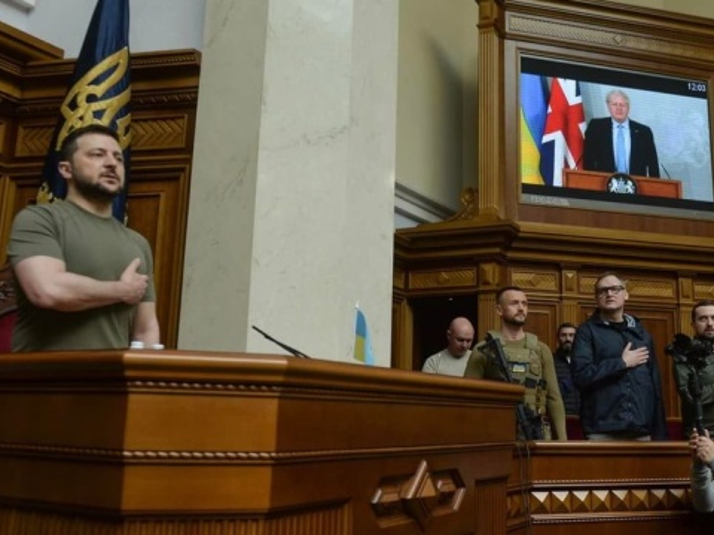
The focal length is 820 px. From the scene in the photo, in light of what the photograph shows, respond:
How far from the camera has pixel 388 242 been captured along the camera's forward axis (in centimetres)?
384

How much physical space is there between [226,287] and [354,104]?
3.05 ft

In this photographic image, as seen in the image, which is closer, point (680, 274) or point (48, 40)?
point (48, 40)

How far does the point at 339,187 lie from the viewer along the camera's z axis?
3189 millimetres

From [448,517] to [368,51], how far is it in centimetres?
241

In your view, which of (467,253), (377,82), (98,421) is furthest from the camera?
(467,253)

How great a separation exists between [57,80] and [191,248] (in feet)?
4.99

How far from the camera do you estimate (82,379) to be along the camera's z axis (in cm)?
123

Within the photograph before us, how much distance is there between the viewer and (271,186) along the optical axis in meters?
3.12

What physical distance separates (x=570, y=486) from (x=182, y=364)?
91.7 inches

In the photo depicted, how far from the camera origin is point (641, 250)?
7149 millimetres

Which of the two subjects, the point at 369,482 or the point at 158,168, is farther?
the point at 158,168

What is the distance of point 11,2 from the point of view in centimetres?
433

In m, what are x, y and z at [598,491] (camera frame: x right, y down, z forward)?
(0.94, 0.87, 3.18)

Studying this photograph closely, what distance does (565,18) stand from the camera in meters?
7.68

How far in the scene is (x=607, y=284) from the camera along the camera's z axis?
12.6 feet

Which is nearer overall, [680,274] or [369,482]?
[369,482]

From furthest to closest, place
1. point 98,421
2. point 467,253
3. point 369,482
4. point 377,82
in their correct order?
point 467,253, point 377,82, point 369,482, point 98,421

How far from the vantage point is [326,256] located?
314cm

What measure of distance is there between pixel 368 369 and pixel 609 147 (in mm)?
6737

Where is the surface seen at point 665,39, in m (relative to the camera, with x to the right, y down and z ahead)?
(2.99, -2.21, 7.87)

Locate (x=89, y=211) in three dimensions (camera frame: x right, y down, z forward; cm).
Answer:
(-64, -13, 198)

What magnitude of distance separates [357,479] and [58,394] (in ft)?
1.65
